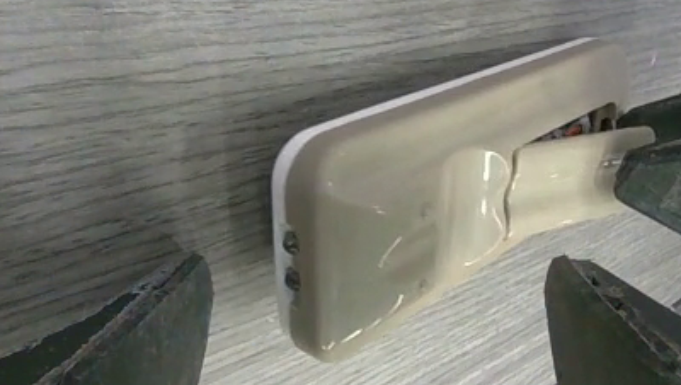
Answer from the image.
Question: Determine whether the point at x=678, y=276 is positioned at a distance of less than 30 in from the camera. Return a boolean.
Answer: true

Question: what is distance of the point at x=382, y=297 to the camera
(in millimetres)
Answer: 158 mm

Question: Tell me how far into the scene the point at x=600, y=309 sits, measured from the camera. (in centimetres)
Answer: 11.3 cm

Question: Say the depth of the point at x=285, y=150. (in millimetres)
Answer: 144 mm

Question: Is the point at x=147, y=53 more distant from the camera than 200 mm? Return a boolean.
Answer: false

